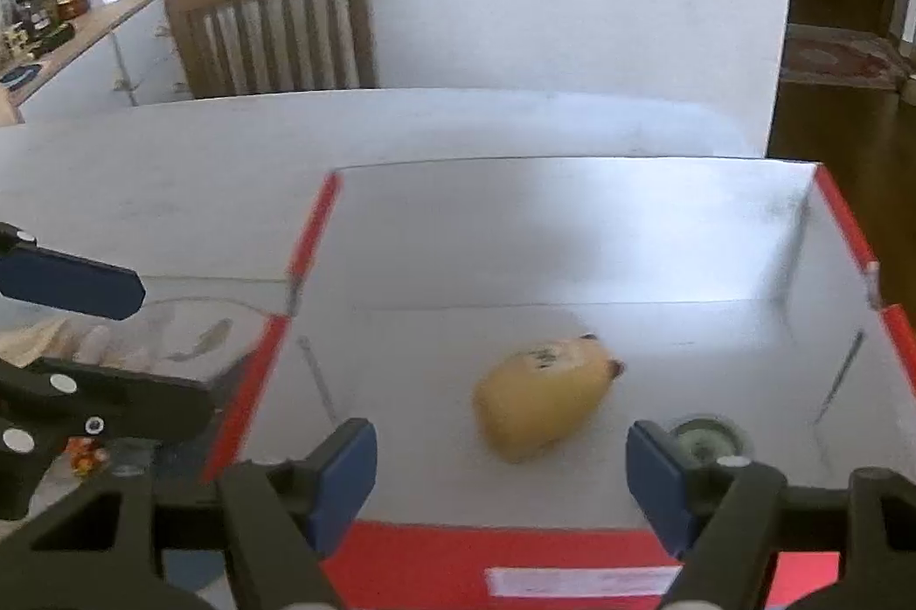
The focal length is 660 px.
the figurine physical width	2.0 inches.
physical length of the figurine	3.0 inches.
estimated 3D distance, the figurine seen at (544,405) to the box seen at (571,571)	4.1 inches.
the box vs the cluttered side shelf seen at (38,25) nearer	The box.
